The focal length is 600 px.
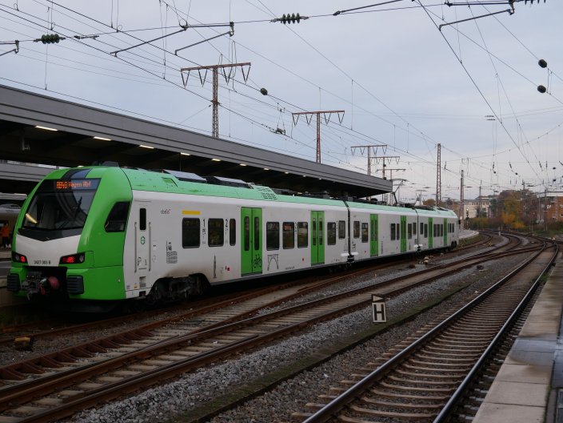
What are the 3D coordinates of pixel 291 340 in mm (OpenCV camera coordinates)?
(177, 2271, 10638)

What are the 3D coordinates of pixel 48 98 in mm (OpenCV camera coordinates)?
(-5731, -2783, 14832)

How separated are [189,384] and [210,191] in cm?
781

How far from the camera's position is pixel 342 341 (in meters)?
10.5

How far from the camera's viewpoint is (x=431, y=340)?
433 inches

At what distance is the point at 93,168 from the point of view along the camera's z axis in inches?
494

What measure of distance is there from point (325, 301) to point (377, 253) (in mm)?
11871

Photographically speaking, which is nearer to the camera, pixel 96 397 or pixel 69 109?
pixel 96 397

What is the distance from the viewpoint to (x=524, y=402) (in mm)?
6670

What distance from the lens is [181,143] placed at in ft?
63.5

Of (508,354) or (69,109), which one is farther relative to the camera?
(69,109)

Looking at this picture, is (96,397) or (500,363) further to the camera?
(500,363)

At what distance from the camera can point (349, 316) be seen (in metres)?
13.2

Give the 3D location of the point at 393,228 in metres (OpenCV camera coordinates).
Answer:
(5.41, 0.83, 29.17)

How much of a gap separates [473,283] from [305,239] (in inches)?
244

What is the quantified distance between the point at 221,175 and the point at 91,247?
50.3 feet

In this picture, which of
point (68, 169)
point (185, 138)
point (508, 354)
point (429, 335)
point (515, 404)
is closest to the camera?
point (515, 404)

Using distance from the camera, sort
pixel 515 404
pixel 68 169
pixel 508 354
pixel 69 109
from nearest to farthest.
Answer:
pixel 515 404
pixel 508 354
pixel 68 169
pixel 69 109

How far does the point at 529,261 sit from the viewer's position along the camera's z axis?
30.4 m

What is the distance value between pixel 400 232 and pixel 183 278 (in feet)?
59.4

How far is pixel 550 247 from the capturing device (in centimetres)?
4754

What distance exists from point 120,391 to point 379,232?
20904 mm

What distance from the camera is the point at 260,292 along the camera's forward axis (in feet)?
56.0
